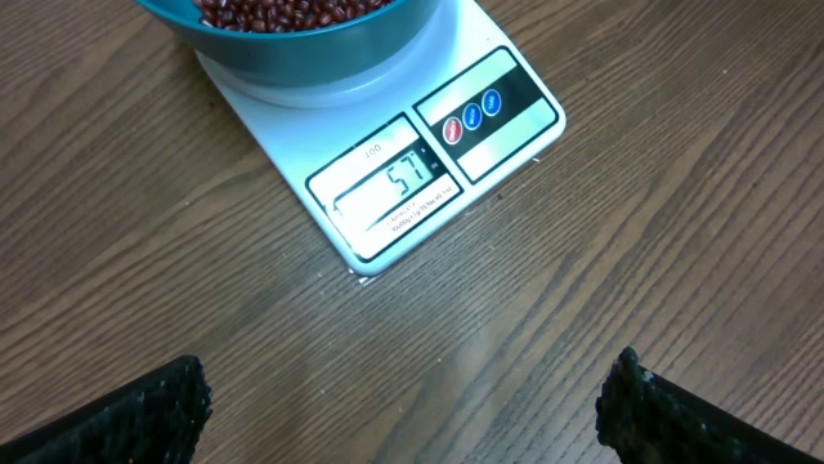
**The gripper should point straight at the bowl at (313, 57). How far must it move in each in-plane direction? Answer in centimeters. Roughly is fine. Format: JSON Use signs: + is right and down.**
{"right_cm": -4, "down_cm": -6}

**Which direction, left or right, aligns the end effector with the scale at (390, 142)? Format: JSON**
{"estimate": "left"}

